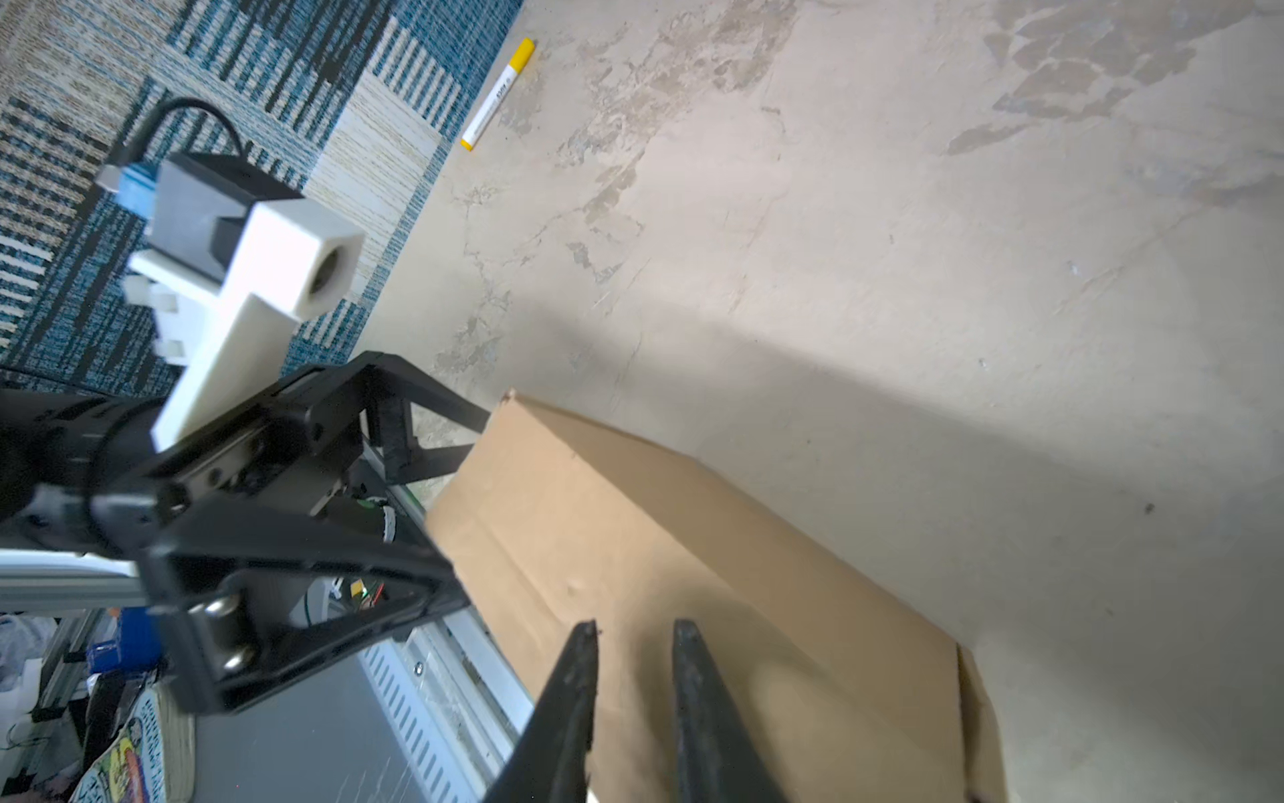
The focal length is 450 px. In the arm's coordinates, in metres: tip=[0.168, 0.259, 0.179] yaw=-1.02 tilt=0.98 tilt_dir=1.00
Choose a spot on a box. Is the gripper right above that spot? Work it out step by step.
Box: at (582, 525)
Going straight down, the gripper lands at: (656, 649)
Offset right in the picture ≈ -0.022 m
Offset up in the picture ≈ 0.027 m
Picture right, in the arm's axes = (cos(yaw), sin(yaw)) = (cos(-1.02), sin(-1.02)) = (0.523, -0.852)
Picture up, in the arm's axes = (-sin(yaw), cos(yaw)) = (0.852, 0.523)
Move = offset right × picture right + offset up × picture up = -0.022 × (0.523, -0.852) + 0.027 × (0.852, 0.523) = (0.011, 0.033) m
Goal = tip + move = (0.168, 0.259) + (0.011, 0.033) = (0.179, 0.292) m
Length of the move = √(0.011² + 0.033²) = 0.035 m
Lined up (within 0.02 m)? 0.035 ≥ 0.02, so no
